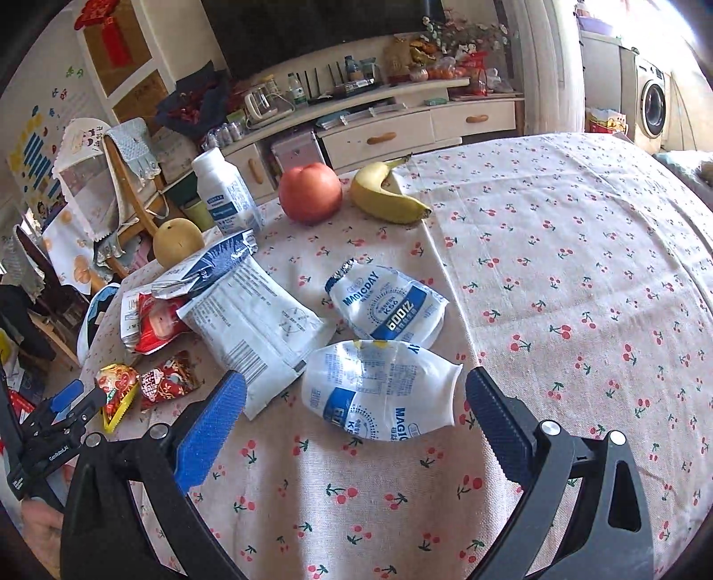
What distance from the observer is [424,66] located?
3.256ft

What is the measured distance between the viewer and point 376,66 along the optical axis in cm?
108.5

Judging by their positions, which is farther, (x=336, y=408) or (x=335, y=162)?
(x=335, y=162)

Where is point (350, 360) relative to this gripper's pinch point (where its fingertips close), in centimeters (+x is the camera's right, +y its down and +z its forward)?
(-0.6, 0.2, 3.2)

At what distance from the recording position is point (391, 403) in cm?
14.5

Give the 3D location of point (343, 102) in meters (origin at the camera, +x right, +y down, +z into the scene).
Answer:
(-0.071, -0.895, 1.049)

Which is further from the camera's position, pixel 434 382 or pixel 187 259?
pixel 187 259

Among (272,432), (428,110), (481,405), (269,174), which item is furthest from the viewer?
(269,174)

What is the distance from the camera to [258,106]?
1.022 metres

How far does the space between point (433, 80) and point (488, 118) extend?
0.364 meters

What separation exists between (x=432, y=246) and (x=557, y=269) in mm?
114

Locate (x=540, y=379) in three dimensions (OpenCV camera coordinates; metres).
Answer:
(0.115, 0.053, 0.141)

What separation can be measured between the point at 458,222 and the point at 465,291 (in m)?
0.088

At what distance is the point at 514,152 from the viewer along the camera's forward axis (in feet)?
1.083

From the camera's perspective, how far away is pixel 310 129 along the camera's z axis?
112.3cm

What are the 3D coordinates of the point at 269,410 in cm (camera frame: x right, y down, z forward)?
(-6.4, 8.3, 17.9)

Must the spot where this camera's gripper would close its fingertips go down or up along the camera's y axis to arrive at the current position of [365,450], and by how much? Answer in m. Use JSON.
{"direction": "down", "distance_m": 0.056}

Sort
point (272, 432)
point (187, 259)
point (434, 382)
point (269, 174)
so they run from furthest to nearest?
point (269, 174)
point (187, 259)
point (272, 432)
point (434, 382)

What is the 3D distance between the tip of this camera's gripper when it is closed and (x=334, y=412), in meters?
0.038

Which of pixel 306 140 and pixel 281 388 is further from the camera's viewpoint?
pixel 306 140

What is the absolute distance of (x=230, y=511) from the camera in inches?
5.11

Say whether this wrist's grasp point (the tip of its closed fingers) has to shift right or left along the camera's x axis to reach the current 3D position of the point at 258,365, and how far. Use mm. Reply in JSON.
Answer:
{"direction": "left", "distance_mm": 73}

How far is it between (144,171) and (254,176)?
1.965 feet

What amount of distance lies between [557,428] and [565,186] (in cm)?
32.7

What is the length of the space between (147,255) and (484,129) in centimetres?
226.6

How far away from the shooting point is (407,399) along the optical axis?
0.465ft

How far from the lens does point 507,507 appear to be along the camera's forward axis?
0.316 feet
